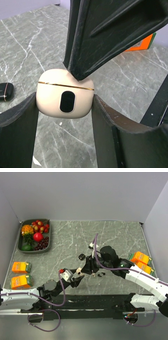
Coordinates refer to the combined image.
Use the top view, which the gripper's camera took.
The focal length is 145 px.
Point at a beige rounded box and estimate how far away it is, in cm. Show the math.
Pixel: (66, 98)
Opposite edges: (37, 90), (92, 98)
Apparent size = sqrt((92 - 37)**2 + (98 - 90)**2) = 56 px
Real size ~ 5.0 cm
Distance = focal length * real size / apparent size = 145 * 5.0 / 56 = 12.9 cm
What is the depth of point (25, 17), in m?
0.701
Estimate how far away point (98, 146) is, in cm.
10.6
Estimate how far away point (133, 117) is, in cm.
34.0
